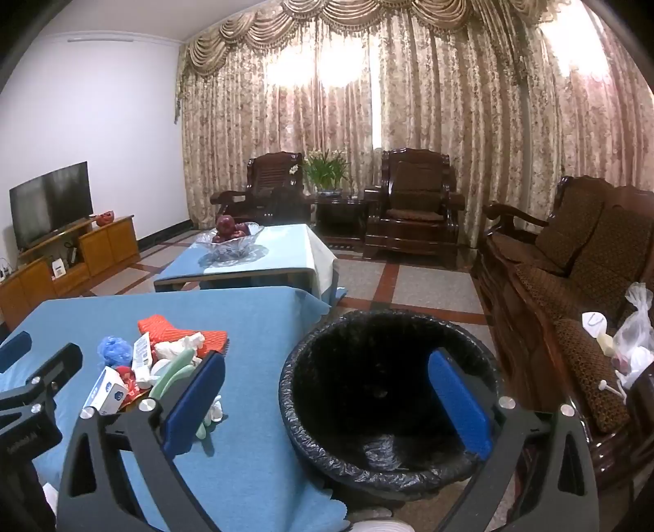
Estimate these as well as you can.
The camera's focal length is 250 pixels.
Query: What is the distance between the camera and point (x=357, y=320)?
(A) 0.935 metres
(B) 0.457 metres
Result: (B) 0.457 metres
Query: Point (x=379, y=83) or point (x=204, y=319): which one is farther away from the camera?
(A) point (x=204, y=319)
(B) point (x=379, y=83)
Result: (B) point (x=379, y=83)
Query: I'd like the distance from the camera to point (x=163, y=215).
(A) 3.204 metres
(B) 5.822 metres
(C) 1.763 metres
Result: (A) 3.204 metres
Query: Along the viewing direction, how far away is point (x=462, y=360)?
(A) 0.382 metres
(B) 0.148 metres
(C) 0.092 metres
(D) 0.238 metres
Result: (A) 0.382 metres
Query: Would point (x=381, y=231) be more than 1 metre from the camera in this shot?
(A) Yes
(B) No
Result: (A) Yes
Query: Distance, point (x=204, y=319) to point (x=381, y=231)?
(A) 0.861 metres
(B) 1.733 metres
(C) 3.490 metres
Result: (B) 1.733 metres
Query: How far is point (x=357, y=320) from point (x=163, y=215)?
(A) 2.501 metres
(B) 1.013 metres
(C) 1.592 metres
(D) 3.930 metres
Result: (D) 3.930 metres
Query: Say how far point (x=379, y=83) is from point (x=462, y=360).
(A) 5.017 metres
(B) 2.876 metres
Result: (B) 2.876 metres
